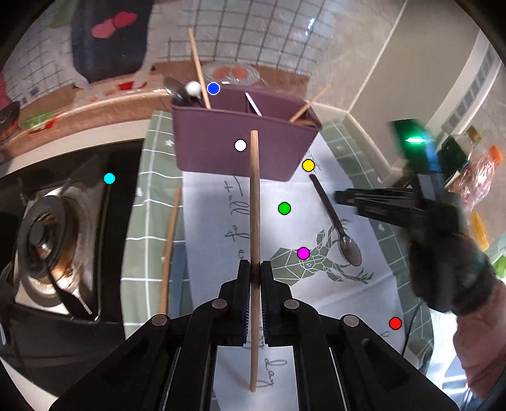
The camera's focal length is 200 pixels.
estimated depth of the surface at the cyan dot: 9 inches.
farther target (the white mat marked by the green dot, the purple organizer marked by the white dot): The white mat.
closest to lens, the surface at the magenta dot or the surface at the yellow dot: The surface at the magenta dot.
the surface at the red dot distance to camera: 8 inches.
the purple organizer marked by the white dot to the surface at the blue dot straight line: 4 inches.
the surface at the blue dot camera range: 9 inches.
